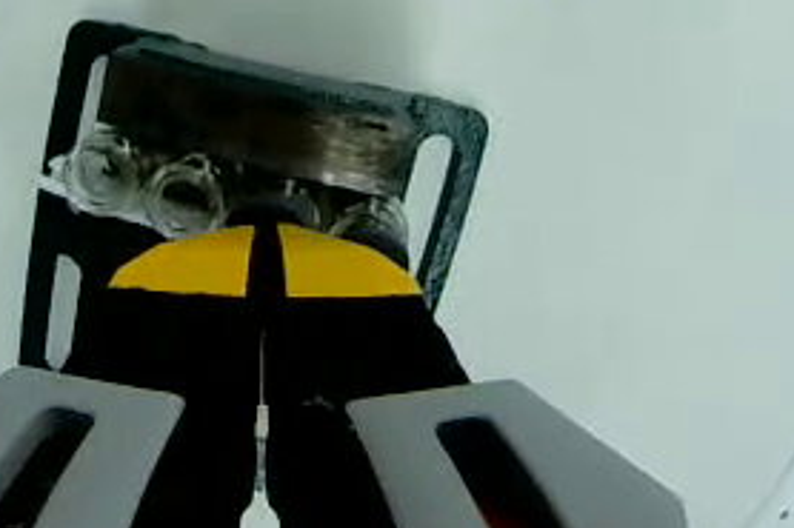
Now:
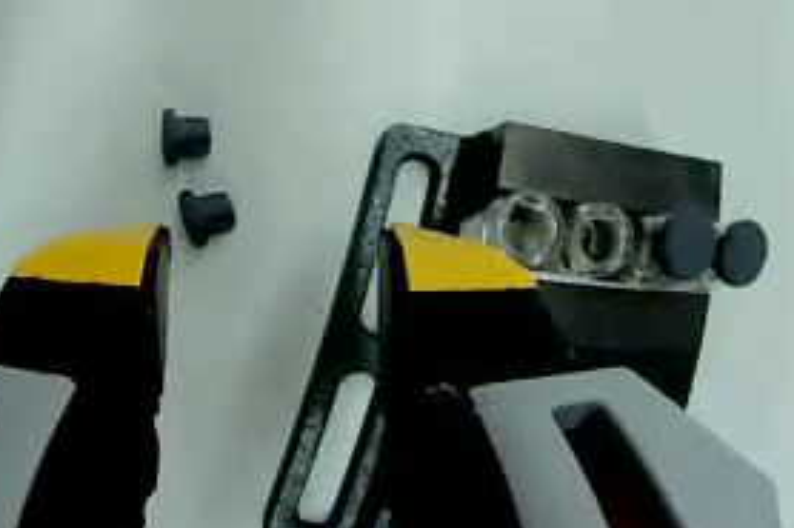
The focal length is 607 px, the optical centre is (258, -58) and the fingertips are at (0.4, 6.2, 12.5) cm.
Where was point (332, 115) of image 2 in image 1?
[53, 11]
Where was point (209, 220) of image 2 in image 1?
out of view
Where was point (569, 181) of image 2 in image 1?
[175, 129]
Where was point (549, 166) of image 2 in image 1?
[148, 110]
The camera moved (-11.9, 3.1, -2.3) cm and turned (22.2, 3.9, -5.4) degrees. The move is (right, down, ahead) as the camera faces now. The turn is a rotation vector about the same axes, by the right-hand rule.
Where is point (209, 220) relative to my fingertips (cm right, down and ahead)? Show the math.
Same point in image 1: out of view, so can't triangulate
Depth: about 16.5 cm
Right of the camera: about -1.4 cm
Down from the camera: about 8.2 cm
Offset = (right, down, depth) - fingertips = (-1.4, 8.2, 16.5) - (0.4, 6.2, 12.5) = (-1.8, 2.0, 4.0) cm
Would closing now pinch that exact spot? no
